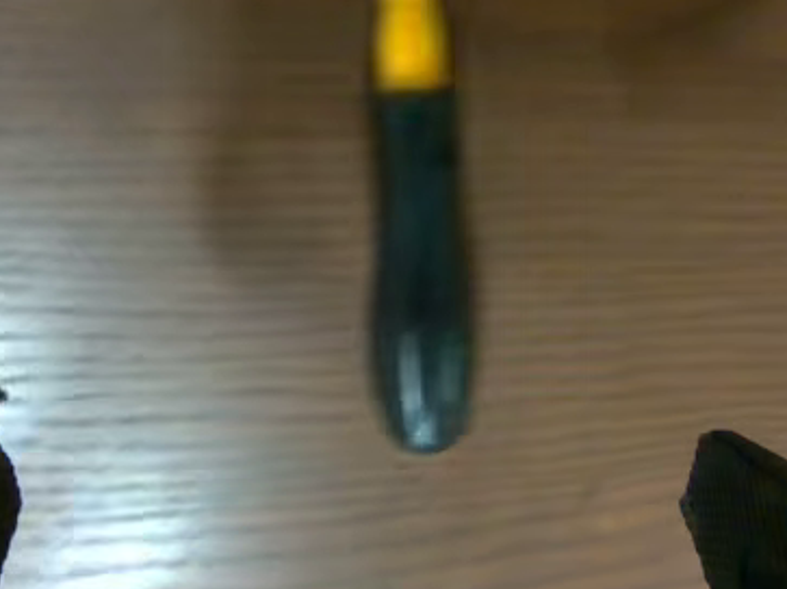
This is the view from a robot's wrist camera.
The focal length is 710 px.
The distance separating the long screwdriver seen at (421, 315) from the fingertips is 6 cm.
